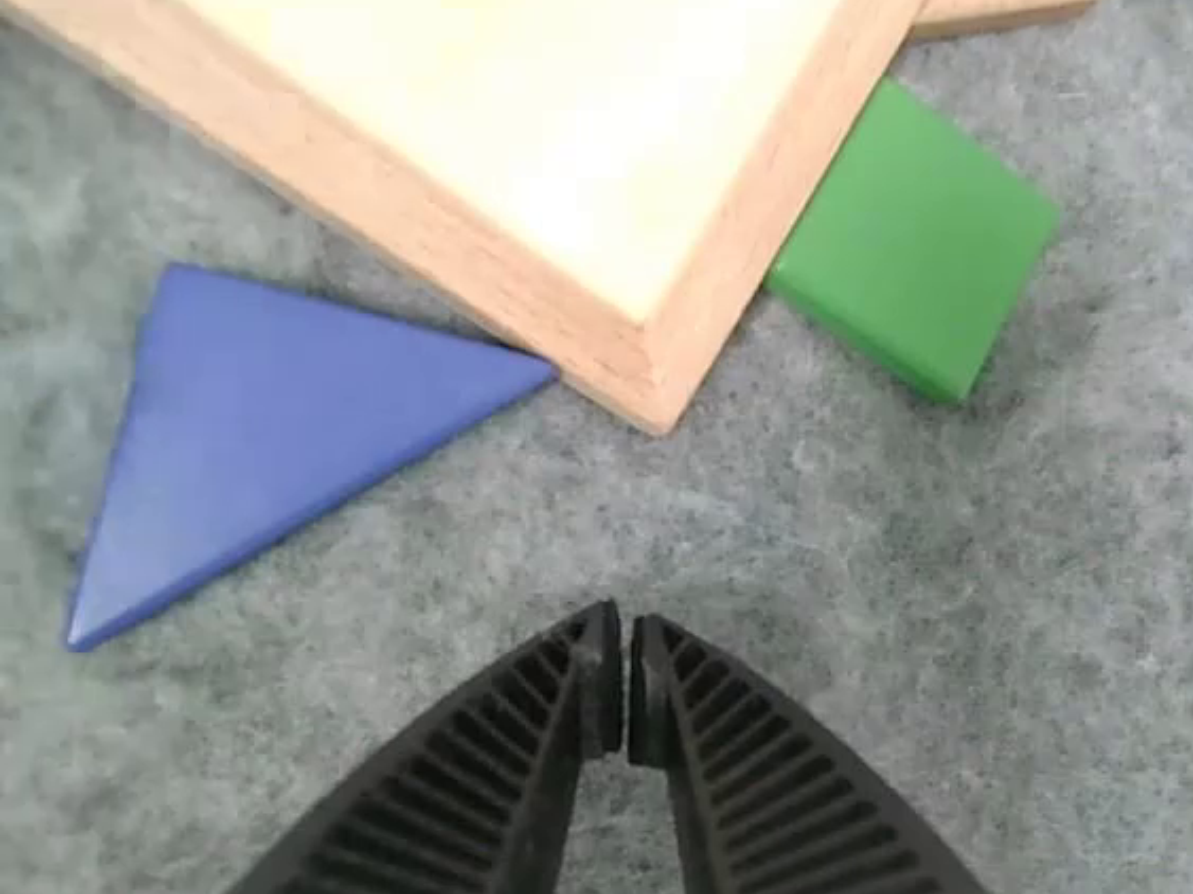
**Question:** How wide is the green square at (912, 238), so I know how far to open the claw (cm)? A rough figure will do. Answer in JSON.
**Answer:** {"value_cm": 3}

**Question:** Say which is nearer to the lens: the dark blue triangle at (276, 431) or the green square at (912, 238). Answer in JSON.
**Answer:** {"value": "dark blue triangle"}

